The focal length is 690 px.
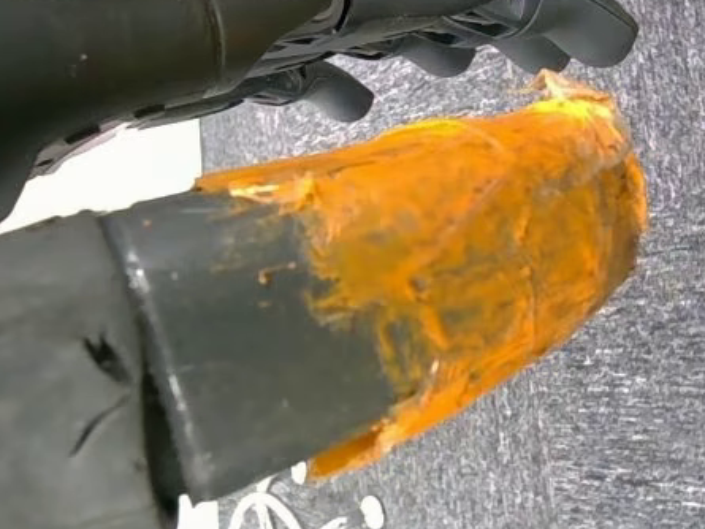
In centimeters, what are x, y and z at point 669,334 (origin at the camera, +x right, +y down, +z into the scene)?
(27.7, 6.2, 56.5)

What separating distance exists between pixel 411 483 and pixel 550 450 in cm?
24.4

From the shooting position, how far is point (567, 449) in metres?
0.663

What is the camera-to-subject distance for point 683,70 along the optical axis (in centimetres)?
53.4

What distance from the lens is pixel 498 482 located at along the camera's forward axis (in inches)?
29.35

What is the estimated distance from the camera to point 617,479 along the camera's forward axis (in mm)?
618

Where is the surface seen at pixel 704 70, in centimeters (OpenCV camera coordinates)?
(28.7, -15.9, 52.0)

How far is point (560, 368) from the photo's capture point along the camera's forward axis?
666mm

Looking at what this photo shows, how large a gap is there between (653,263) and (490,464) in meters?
0.309

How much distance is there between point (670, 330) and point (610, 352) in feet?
0.222

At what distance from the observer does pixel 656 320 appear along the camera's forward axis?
574 millimetres

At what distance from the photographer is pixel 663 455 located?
0.577m

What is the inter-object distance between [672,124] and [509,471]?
0.403 m

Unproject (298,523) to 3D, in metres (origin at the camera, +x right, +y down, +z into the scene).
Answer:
(-0.079, 0.403, 1.083)

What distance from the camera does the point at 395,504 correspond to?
2.940ft

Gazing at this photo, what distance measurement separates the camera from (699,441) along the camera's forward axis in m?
0.548
